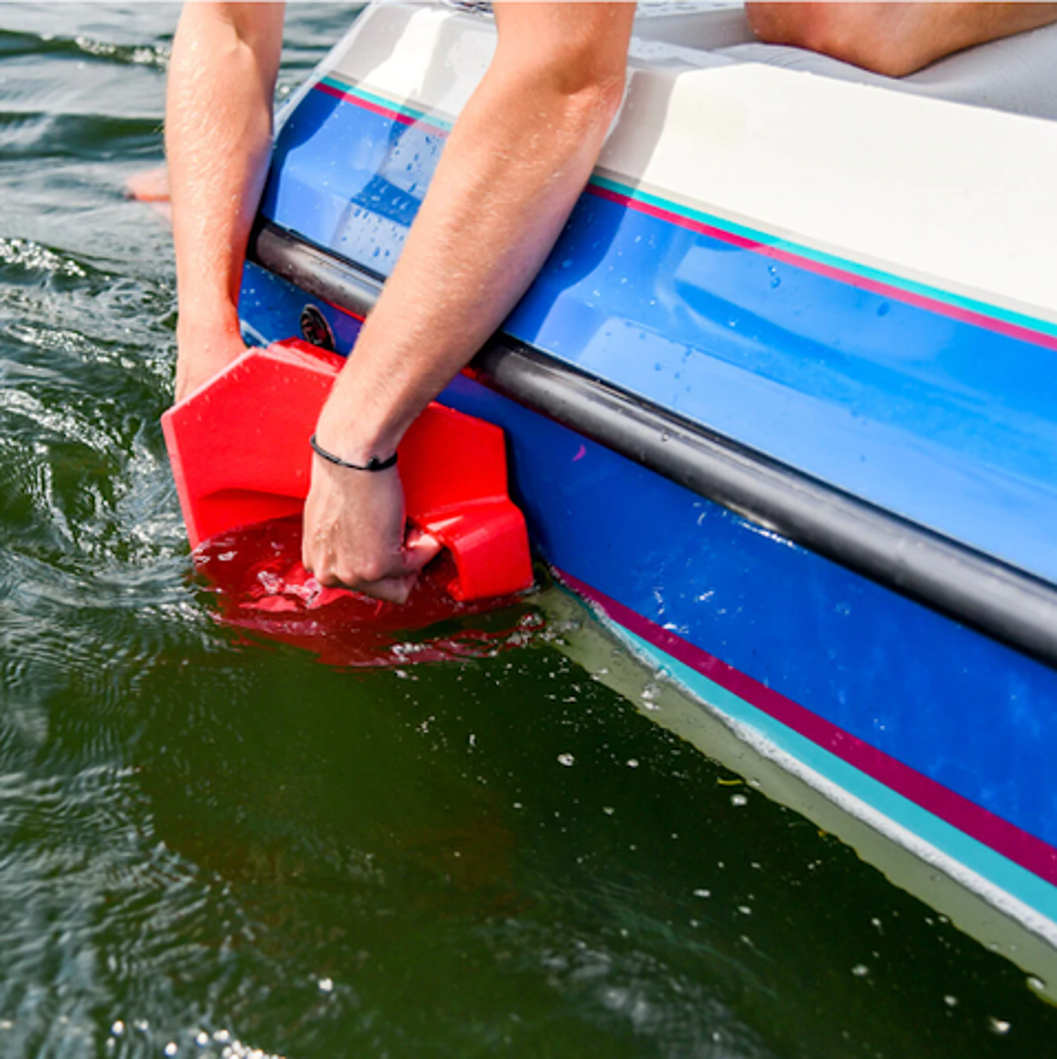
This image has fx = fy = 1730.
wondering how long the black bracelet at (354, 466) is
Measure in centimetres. Approximately 6.3 cm.
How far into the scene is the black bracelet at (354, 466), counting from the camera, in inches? 51.3 in.
